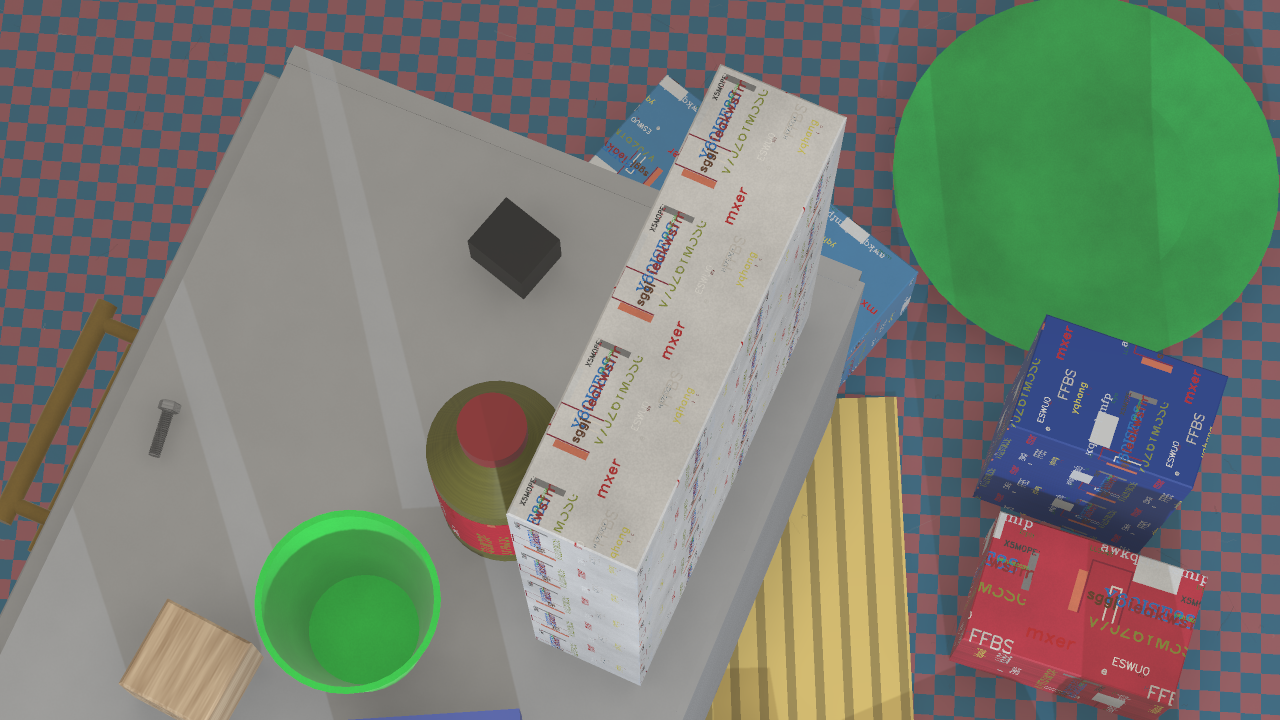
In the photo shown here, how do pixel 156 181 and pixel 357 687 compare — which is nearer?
pixel 357 687

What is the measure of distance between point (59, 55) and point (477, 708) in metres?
0.568

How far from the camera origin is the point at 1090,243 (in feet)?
5.331

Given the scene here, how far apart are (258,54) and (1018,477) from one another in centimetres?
51.7

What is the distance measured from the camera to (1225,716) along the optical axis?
155.6 cm

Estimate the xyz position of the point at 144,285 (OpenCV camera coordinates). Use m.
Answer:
(-0.287, -0.043, 1.625)

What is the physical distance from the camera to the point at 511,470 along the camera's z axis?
1207 mm

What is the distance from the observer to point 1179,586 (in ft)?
4.929

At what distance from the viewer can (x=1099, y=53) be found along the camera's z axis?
165.0cm

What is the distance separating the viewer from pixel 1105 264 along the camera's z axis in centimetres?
162.1

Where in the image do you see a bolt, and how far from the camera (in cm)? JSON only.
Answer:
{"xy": [163, 425], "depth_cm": 132.6}

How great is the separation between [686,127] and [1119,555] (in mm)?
337

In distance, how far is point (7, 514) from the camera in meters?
1.365

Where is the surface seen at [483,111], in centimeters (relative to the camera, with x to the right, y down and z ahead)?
(-9.2, -14.7, 165.2)

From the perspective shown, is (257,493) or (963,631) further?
(963,631)

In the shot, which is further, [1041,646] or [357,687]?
[1041,646]

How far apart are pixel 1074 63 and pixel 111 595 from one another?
0.670 metres

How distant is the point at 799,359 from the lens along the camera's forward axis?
52.77 inches
